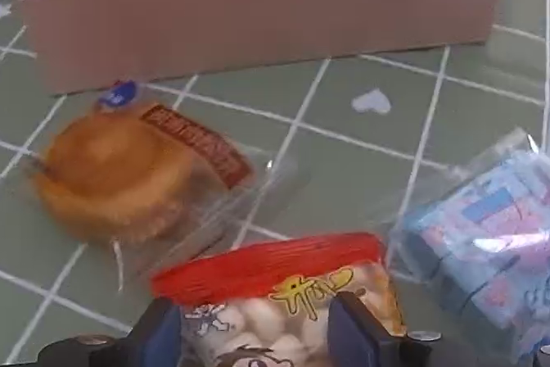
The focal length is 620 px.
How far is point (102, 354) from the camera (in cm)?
9.6
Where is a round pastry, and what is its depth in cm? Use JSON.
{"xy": [111, 175], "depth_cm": 19.5}
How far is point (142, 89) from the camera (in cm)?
25.0
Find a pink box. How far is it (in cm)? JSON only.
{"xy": [116, 2], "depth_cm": 22.1}
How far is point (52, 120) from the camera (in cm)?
24.0
